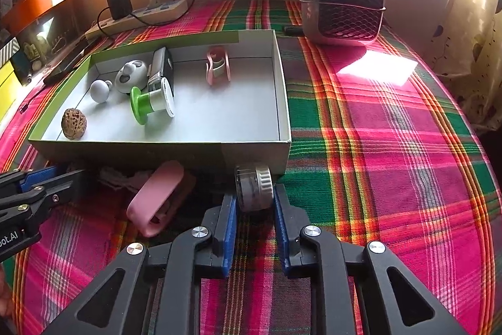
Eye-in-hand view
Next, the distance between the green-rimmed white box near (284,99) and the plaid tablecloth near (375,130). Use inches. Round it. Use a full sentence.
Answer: A straight line from the green-rimmed white box near (284,99) to the plaid tablecloth near (375,130) would be 4 in long.
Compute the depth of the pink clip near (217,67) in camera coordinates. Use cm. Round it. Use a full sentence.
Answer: The camera sees the pink clip near (217,67) at a depth of 20 cm.
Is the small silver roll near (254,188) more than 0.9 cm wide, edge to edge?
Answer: yes
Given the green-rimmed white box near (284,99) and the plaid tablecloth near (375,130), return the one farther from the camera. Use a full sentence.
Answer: Between the green-rimmed white box near (284,99) and the plaid tablecloth near (375,130), the greater distance from the camera belongs to the plaid tablecloth.
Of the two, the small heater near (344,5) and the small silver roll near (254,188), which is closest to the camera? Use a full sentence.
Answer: Looking at the small heater near (344,5) and the small silver roll near (254,188), the camera sits closer to the small silver roll.
